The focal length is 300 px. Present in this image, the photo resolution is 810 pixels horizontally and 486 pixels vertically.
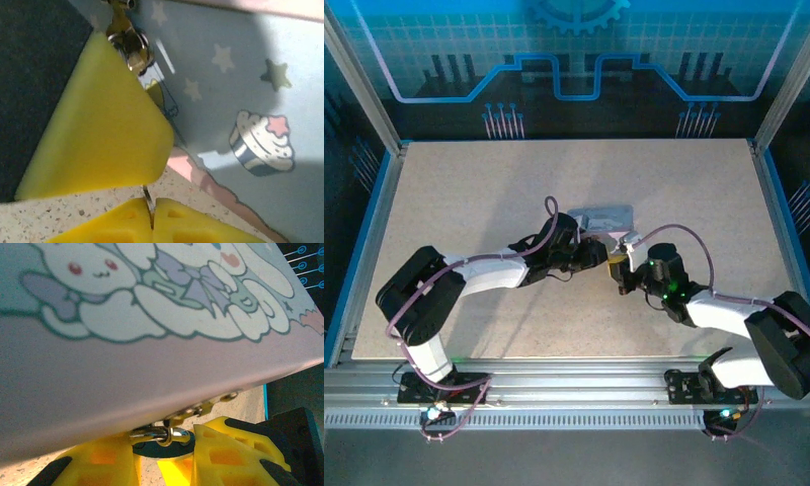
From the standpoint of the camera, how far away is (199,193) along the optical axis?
174 millimetres

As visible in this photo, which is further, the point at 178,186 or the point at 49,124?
the point at 178,186

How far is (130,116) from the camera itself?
0.217ft

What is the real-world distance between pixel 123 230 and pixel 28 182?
29mm

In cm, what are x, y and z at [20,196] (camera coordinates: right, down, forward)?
(-2.6, 1.4, 5.3)

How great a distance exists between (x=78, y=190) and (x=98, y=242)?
0.019 meters

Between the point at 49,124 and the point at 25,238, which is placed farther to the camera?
the point at 25,238

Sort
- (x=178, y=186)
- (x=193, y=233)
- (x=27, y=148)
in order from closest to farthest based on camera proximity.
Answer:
(x=27, y=148) < (x=193, y=233) < (x=178, y=186)

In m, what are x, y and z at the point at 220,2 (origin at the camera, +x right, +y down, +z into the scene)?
(0.012, -0.025, 0.062)

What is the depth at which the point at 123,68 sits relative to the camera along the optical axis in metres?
0.062

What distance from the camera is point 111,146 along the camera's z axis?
0.064 metres

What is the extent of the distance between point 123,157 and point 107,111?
0.042 ft

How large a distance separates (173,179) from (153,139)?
111mm

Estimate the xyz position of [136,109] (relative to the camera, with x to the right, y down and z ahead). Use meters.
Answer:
(-0.006, -0.003, 0.068)

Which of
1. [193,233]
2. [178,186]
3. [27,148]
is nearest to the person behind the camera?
[27,148]

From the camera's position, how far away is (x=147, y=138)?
73mm

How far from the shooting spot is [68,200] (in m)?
0.188

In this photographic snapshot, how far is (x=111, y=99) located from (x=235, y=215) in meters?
0.128

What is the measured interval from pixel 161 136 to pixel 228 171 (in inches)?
1.01

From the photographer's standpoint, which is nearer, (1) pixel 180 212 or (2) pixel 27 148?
(2) pixel 27 148

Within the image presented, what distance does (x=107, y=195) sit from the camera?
18.4 cm

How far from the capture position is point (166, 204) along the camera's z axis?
87 mm

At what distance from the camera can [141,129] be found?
0.230 feet
